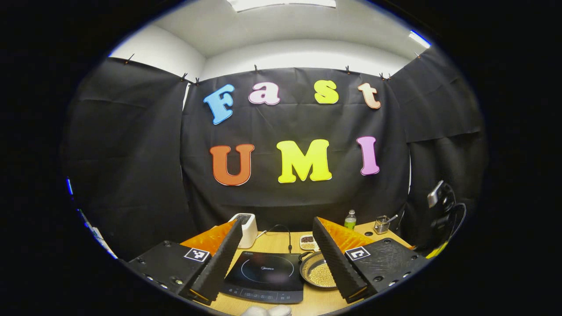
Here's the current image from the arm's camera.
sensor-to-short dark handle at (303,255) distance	442 mm.
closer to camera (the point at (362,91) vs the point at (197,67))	The point at (362,91).
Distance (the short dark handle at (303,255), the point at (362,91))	1218 mm.
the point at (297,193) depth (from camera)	806 mm.
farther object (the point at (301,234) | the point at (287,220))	The point at (287,220).
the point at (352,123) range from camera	805 mm.
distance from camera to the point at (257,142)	835 mm.
